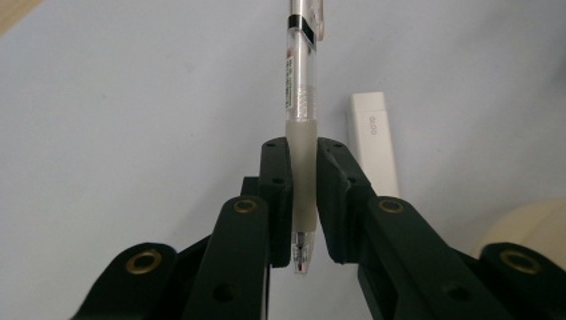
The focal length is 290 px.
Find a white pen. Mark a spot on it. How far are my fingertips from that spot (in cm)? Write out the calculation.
Where the fingertips would meet: at (307, 179), depth ≈ 11.4 cm
White pen: at (305, 18), depth ≈ 9.8 cm
Ahead = object depth - fingertip depth = 9.8 - 11.4 = -1.6 cm
Right of the fingertips ≈ -0.2 cm
Down from the fingertips ≈ -5.6 cm
Distance = √(ahead² + right² + down²) = √((-1.6)² + (-0.2)² + (-5.6)²) = 5.8 cm
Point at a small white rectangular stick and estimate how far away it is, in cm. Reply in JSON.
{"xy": [369, 120], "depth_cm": 15.9}
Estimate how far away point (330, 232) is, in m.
0.08
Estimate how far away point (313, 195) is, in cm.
9.6
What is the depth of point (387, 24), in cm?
19.9
